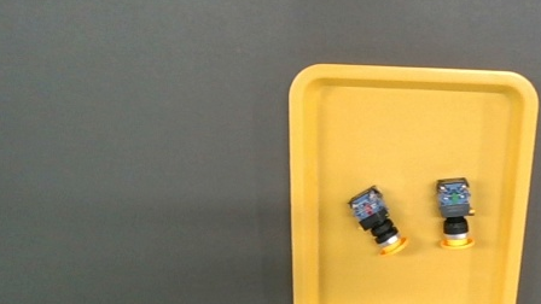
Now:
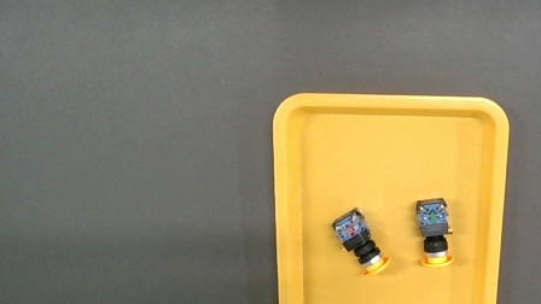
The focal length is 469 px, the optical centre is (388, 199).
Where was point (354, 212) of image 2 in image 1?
[372, 190]
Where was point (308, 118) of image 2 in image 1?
[326, 90]
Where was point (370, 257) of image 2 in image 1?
[387, 237]
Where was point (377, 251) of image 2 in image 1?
[394, 231]
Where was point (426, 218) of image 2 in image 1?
[447, 199]
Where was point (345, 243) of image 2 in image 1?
[362, 221]
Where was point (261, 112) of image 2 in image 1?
[277, 83]
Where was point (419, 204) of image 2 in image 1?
[440, 183]
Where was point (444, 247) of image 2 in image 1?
[465, 229]
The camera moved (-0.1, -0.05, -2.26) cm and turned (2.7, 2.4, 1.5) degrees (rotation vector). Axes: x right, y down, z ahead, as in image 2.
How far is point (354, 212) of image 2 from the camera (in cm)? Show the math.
Same point in image 1: (372, 190)
Lens distortion: small
Without the rotation = (372, 190) rotated by (-2.7, -2.4, -1.5) degrees = (352, 213)
Shift in x = 352 - 354 = -2 px, too small to triangulate
Depth ≈ 55.1 cm
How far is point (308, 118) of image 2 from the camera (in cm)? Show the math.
Same point in image 1: (326, 90)
Lens distortion: small
Without the rotation = (326, 90) rotated by (-2.7, -2.4, -1.5) degrees = (304, 114)
Shift in x = 304 - 308 = -4 px, too small to triangulate
Depth ≈ 54.9 cm
